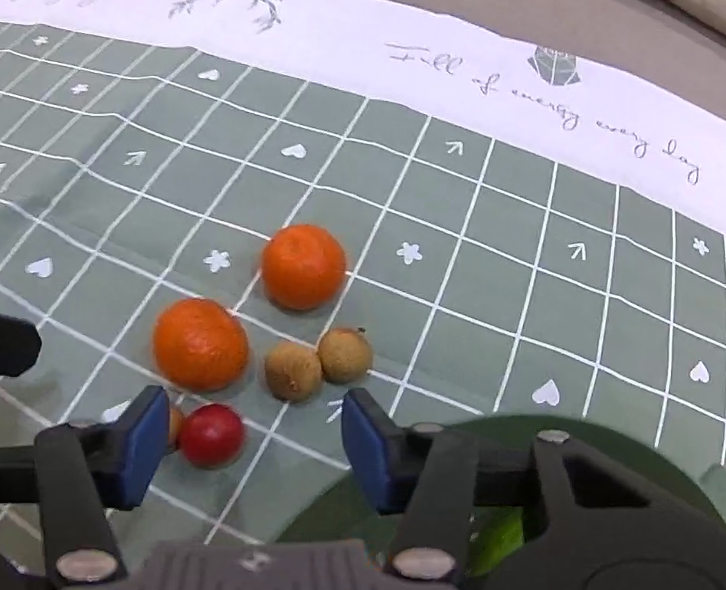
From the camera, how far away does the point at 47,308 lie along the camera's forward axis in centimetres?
27.9

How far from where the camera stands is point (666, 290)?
1.045 ft

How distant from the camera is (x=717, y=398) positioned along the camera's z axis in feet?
0.92

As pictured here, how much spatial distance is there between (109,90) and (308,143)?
16.3 centimetres

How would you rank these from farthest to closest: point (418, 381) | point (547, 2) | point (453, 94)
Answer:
point (547, 2) > point (453, 94) > point (418, 381)

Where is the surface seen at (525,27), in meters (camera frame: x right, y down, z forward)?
(0.156, -0.235, 0.466)

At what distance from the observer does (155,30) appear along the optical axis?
430 millimetres

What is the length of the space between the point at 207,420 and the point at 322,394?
0.189ft

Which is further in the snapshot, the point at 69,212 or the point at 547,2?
the point at 547,2

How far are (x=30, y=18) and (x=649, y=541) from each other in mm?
602

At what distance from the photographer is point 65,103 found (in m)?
0.37

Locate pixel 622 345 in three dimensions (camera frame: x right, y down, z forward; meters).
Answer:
(0.146, 0.029, 0.296)

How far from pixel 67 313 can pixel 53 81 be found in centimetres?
22.9

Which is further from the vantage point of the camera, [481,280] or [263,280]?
[481,280]

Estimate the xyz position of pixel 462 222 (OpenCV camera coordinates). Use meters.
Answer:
(0.059, -0.041, 0.332)

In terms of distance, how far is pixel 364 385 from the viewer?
0.27 meters

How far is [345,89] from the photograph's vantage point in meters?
0.40

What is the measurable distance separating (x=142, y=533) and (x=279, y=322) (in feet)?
0.41

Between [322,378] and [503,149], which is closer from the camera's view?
[322,378]

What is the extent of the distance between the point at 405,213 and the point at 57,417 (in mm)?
220

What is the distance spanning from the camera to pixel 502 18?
0.47 metres

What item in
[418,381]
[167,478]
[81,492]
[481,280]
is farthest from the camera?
[481,280]

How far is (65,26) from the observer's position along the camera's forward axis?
433 millimetres
